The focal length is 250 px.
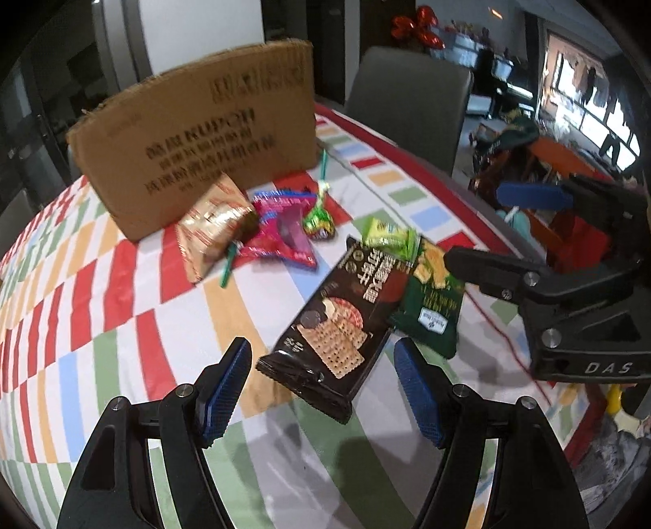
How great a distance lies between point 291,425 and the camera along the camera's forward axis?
13.1cm

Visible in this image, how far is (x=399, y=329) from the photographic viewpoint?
15.3 cm

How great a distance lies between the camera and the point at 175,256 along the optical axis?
0.206m

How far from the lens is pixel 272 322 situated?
0.556ft

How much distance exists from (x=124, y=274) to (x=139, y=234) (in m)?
0.047

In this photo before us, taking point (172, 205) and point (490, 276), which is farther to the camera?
point (172, 205)

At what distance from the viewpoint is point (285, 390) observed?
143 millimetres

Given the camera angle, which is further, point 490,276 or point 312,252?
point 312,252

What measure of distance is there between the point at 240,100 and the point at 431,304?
0.723 ft

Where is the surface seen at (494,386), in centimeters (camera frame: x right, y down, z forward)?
(12.0, 7.7, 13.2)

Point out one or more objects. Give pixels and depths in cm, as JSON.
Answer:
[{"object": "grey chair", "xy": [406, 101], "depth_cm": 54.6}, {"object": "gold pack", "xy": [206, 236], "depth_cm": 17.6}, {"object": "open cardboard box", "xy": [204, 134], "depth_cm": 17.6}, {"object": "small light green pack", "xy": [386, 239], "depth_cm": 19.0}, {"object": "green lollipop", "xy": [320, 219], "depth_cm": 19.5}, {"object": "dark green cracker pack", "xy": [431, 301], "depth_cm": 15.2}]

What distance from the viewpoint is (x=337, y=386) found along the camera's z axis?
5.24 inches

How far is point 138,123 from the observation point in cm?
13.3

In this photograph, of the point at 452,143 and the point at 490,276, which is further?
the point at 452,143

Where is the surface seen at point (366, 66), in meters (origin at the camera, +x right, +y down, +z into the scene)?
(0.136, -0.649, 0.563)

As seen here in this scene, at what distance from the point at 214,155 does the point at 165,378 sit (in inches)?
7.66

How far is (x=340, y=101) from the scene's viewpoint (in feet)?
7.811

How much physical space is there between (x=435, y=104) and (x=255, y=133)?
557 mm
